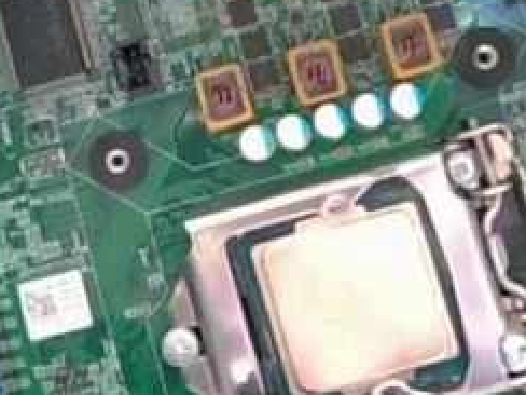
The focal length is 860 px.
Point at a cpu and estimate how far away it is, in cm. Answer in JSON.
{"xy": [361, 296], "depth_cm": 16.1}
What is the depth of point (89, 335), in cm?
17.0
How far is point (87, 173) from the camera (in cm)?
17.2
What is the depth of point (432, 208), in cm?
16.2
